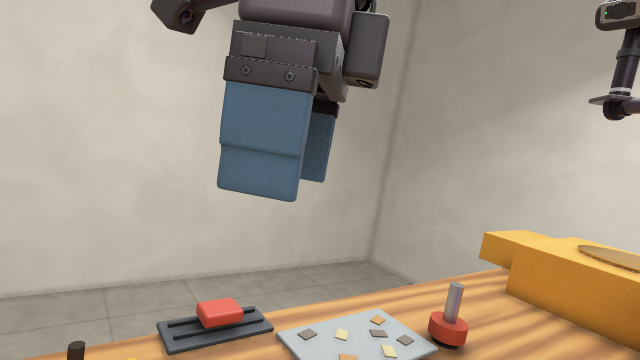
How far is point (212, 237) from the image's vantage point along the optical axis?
7.645 feet

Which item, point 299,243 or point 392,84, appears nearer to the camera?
point 299,243

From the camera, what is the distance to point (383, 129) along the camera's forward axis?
3.111 metres

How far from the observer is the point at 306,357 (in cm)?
44.8

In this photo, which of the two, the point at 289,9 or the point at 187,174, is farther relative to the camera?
the point at 187,174

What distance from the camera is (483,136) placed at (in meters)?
2.494

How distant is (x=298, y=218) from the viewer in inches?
107.57

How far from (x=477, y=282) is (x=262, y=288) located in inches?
67.57

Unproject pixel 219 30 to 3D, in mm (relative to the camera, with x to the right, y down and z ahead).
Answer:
(-621, -924, 2099)

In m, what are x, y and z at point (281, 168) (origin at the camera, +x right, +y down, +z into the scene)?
(-0.018, -0.005, 0.155)

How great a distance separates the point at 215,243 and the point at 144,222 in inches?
19.12

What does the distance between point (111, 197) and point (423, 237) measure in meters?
2.275

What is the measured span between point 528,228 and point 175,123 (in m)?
2.334

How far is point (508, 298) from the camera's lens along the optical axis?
31.88 inches

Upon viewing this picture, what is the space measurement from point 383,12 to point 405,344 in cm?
288.6

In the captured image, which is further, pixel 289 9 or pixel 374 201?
pixel 374 201

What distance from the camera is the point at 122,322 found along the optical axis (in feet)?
5.562

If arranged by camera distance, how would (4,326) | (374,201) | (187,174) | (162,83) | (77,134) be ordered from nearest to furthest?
(4,326)
(77,134)
(162,83)
(187,174)
(374,201)

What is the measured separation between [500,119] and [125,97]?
7.911 feet

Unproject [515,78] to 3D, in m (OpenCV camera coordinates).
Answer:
(1.349, -0.701, 2.344)

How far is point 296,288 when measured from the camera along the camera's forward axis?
7.925 ft

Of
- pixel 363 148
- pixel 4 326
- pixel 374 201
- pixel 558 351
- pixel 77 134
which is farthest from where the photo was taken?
pixel 374 201

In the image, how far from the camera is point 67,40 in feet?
5.523
